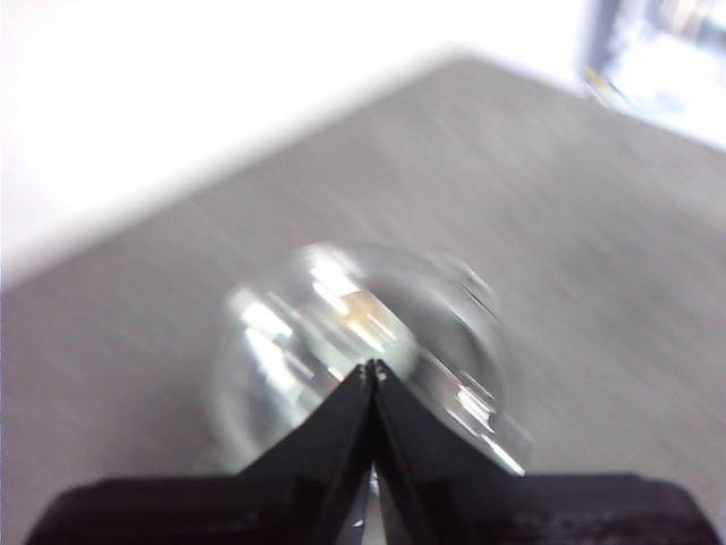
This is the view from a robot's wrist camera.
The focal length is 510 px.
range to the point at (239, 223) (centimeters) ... 68.5
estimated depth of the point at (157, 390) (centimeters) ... 54.3
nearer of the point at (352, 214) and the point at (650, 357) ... point at (650, 357)
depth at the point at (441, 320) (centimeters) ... 47.6
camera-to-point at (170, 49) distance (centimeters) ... 71.9
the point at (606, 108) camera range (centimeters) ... 88.3
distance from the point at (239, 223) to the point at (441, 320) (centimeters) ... 33.6
